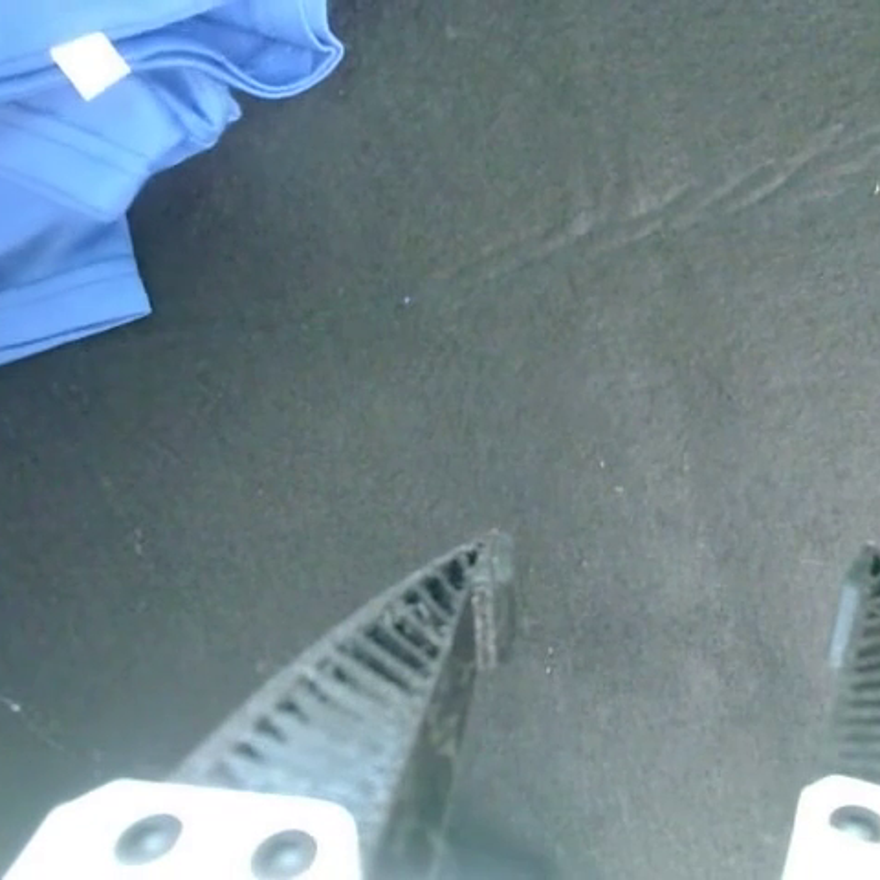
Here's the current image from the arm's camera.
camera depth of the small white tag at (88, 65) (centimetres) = 20.8
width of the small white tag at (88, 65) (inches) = 0.5
